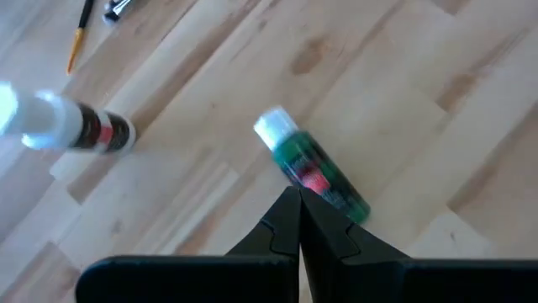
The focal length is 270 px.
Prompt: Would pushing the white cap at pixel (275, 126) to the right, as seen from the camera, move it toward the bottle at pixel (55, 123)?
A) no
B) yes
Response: A

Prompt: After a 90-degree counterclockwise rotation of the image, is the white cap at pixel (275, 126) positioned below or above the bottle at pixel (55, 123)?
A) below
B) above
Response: B

